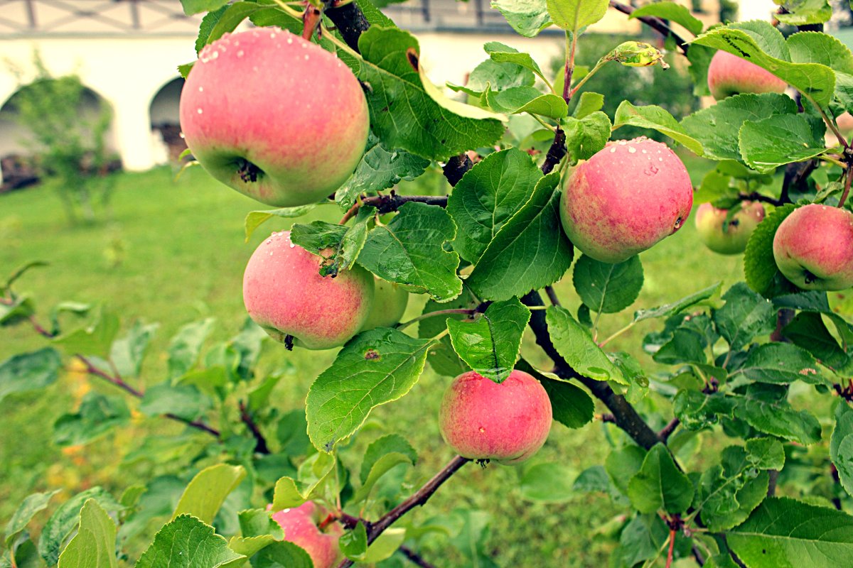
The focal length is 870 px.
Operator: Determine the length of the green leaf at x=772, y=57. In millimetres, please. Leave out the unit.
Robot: 72
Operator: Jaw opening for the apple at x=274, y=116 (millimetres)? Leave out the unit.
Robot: 73
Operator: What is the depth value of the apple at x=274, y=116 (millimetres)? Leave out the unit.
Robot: 382
